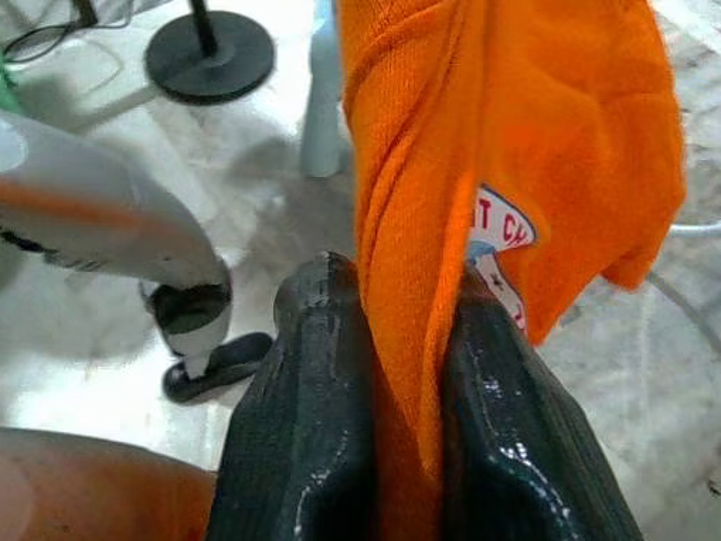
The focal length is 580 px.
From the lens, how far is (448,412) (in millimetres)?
61

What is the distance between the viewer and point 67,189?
15.98 inches

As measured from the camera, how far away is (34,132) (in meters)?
0.397

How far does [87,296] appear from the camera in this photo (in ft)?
3.291

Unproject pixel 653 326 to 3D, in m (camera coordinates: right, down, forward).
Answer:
(0.509, 0.097, 1.017)

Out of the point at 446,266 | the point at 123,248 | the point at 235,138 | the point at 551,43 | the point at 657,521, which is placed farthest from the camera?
the point at 235,138

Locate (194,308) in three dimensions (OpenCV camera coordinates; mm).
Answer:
(-179, 40, 617)

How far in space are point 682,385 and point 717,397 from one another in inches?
2.26

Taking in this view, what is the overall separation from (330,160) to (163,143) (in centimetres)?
35.9

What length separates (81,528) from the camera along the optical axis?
32.6 cm

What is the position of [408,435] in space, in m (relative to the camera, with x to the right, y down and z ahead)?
(0.005, 0.018, 0.062)

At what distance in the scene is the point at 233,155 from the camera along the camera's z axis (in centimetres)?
116.5

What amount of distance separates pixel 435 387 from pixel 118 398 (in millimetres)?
959

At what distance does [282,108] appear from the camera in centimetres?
123.4

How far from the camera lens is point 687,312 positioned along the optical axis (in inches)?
40.72

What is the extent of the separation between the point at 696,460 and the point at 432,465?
40.84 inches

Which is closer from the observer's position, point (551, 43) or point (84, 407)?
point (551, 43)

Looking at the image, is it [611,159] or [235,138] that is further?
[235,138]

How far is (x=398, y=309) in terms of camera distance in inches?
2.59

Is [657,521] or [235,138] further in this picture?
[235,138]

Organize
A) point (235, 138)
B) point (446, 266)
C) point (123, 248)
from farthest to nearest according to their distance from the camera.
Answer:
point (235, 138), point (123, 248), point (446, 266)

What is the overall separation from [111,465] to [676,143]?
1.163 ft

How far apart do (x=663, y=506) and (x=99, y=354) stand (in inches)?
36.15
